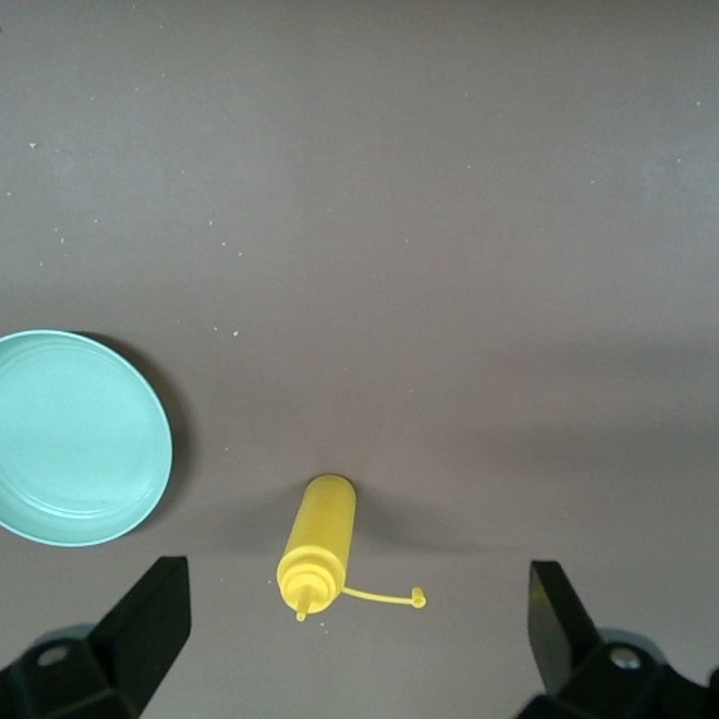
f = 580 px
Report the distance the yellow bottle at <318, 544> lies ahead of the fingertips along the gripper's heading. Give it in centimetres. 22.1
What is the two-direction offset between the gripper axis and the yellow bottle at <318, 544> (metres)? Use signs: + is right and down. (-0.045, 0.091)
